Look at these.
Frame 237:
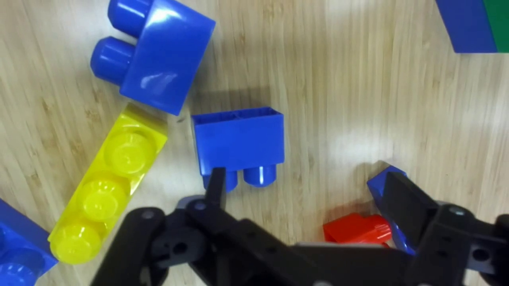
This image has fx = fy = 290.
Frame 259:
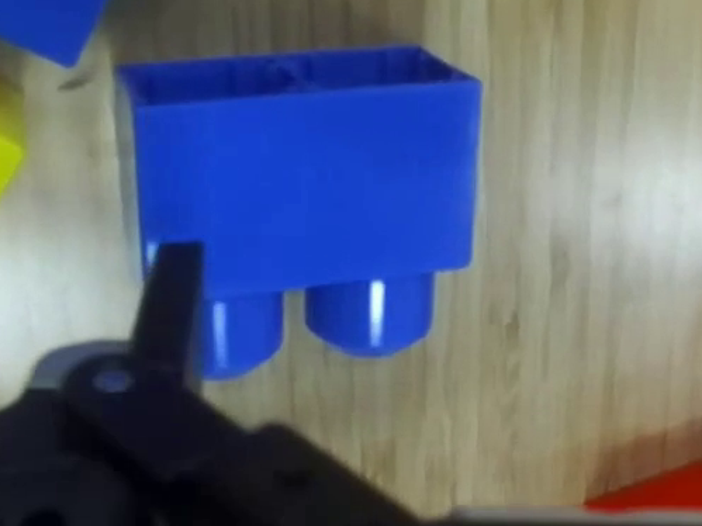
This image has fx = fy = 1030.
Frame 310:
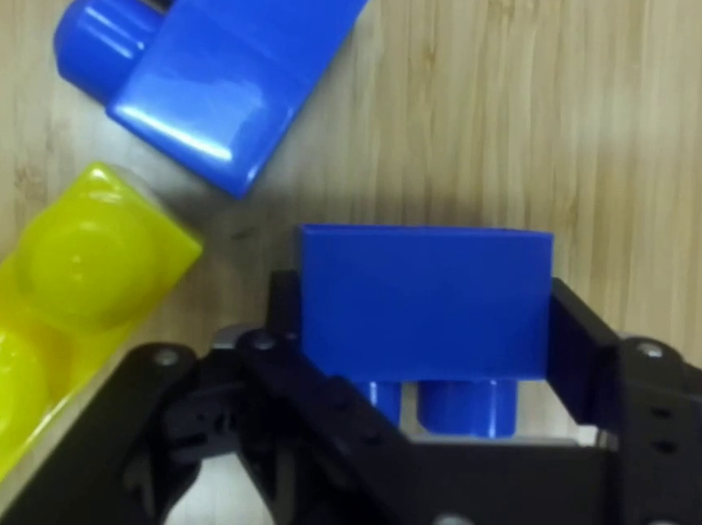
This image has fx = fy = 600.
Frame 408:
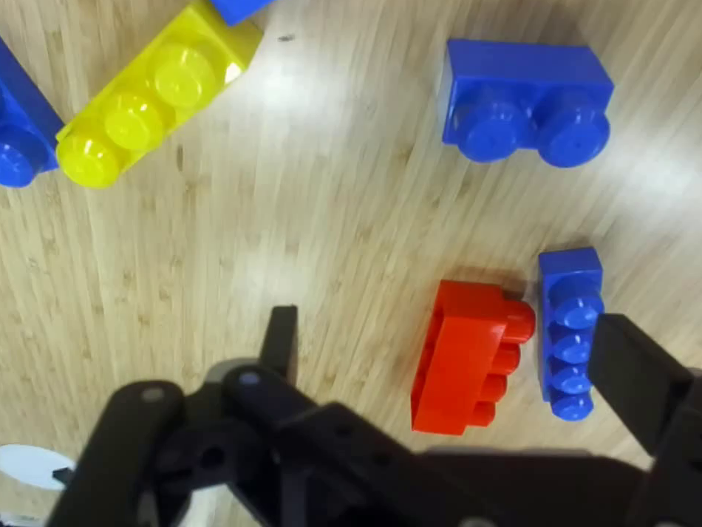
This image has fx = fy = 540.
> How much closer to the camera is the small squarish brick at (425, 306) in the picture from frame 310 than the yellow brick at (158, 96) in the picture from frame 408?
79 mm
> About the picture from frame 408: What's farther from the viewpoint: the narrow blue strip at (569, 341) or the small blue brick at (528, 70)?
The narrow blue strip
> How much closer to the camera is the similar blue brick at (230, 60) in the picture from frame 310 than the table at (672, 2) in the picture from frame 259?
89 mm
